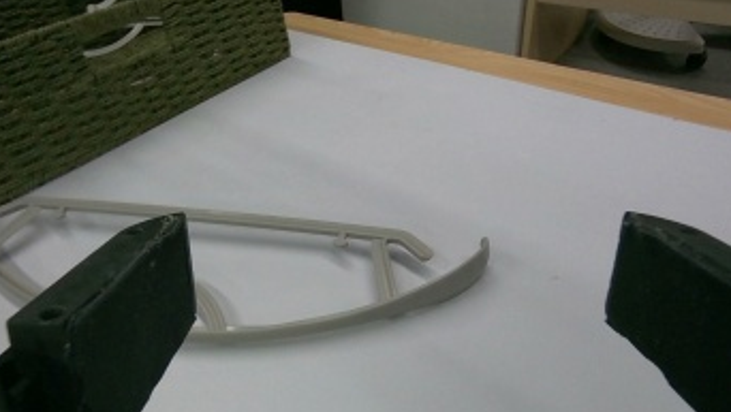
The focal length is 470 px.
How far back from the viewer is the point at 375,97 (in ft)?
1.569

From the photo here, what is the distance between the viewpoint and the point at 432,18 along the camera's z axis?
1.644 meters

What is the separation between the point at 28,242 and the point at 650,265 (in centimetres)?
42.2

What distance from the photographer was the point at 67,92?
0.405 meters

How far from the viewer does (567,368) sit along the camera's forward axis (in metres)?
0.240

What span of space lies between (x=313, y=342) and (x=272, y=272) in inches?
2.57

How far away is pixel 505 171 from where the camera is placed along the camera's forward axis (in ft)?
1.199

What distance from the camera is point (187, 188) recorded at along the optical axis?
393mm

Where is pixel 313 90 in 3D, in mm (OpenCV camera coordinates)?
(-57, -125, 503)

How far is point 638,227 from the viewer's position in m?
0.087

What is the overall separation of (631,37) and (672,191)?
163.8 cm

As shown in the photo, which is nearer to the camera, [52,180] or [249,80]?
[52,180]

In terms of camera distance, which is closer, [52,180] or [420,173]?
[420,173]

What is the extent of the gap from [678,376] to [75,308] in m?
0.096

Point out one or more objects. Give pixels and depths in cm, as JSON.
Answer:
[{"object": "basket", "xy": [88, 65], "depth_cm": 41.2}]

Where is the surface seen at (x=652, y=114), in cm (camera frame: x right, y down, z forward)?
(24.9, -8.0, 40.4)

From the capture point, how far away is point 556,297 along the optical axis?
0.274 m

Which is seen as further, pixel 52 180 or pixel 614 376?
pixel 52 180
